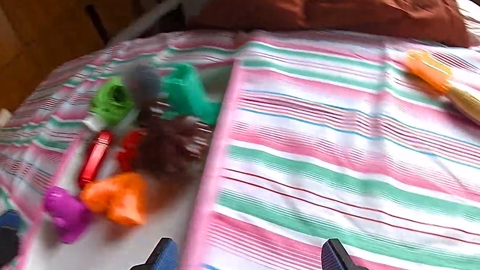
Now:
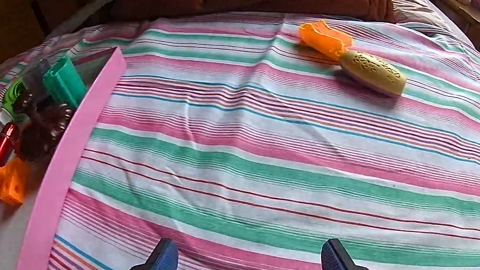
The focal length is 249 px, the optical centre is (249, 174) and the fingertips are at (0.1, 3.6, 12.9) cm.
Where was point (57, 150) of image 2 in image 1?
[205, 168]
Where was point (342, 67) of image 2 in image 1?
[450, 100]
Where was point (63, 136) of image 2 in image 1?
[208, 152]
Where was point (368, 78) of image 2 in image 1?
[472, 112]
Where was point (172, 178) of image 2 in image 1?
[339, 205]
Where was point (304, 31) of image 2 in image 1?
[412, 60]
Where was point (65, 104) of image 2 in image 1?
[192, 116]
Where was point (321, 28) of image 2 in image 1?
[427, 59]
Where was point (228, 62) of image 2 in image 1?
[352, 87]
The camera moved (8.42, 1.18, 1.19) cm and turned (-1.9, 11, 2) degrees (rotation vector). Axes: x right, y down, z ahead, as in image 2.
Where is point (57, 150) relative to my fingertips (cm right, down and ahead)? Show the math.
In image 1: (205, 168)
Lens distortion: too large to triangulate
Depth by eye ≈ 14.2 cm
Right of the camera ≈ -14.0 cm
Down from the camera ≈ -1.8 cm
From the fingertips = (right, down, depth) − fingertips = (-14.0, -1.8, 14.2) − (0.1, 3.6, 12.9) = (-14.1, -5.4, 1.3) cm
Would closing now pinch that exact spot? no
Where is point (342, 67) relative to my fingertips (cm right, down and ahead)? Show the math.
In image 1: (450, 100)
Lens distortion: too large to triangulate
Depth by eye ≈ 22.4 cm
Right of the camera ≈ 9.5 cm
Down from the camera ≈ -10.9 cm
From the fingertips = (right, down, depth) − fingertips = (9.5, -10.9, 22.4) − (0.1, 3.6, 12.9) = (9.4, -14.5, 9.5) cm
Would closing now pinch that exact spot? no
